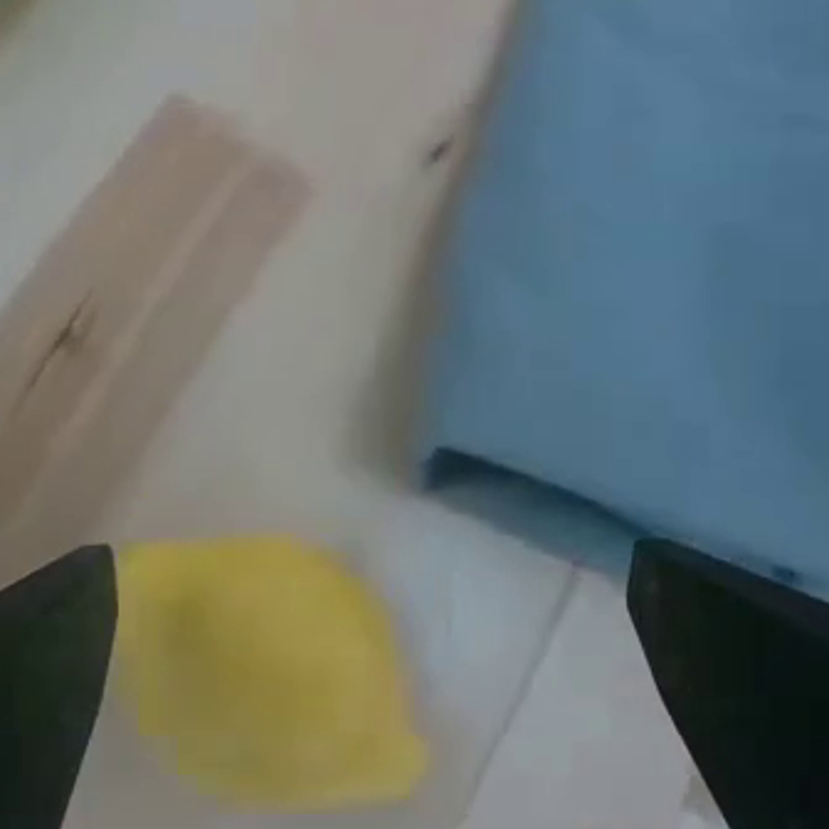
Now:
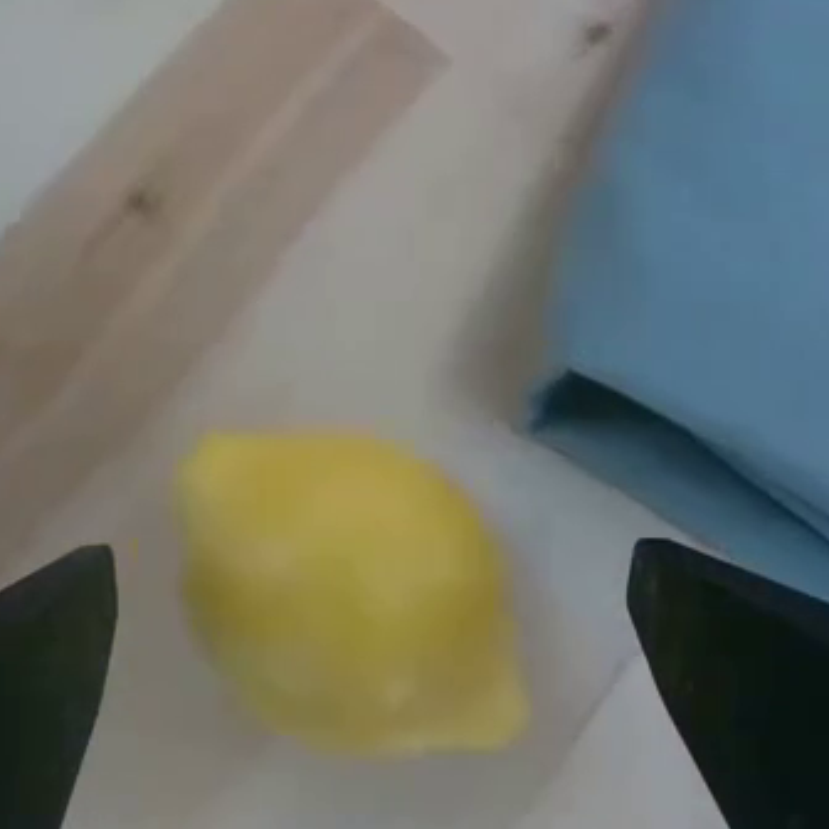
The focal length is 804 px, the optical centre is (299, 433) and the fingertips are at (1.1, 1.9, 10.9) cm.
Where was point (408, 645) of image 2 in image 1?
[331, 707]
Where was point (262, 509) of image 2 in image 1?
[193, 603]
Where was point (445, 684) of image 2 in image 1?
[359, 742]
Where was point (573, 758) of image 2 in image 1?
[477, 796]
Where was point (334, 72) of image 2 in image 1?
[222, 208]
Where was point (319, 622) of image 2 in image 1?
[259, 692]
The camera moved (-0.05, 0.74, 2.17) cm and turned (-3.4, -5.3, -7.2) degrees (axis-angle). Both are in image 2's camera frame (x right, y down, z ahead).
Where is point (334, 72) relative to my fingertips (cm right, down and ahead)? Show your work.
Match in image 1: (222, 208)
Lens distortion: small
Corrected for the turn = (222, 208) rotated by (3.4, 5.3, 7.2) degrees = (328, 153)
Disparity in y = 153 - 72 = 81 px
Pixels from centre = 153 - 433 = -280 px
Depth = (focal length · move down - pixels from centre · move ahead) / disparity = (804 · 0.74 - (-280) · 2.17) / 81 = (594.96 - (-607.6)) / 81 = 1202.56 / 81 = 14.8 cm
Right of the camera = (x - centre x) · depth / focal length = (334 - 299) · 14.8 / 804 = 0.6 cm
Down from the camera = (y - centre y) · depth / focal length = (72 - 433) · 14.8 / 804 = -6.6 cm
Offset = (right, down, depth) - fingertips = (0.6, -6.6, 14.8) - (1.1, 1.9, 10.9) = (-0.5, -8.5, 3.9) cm
Between the fingers? no
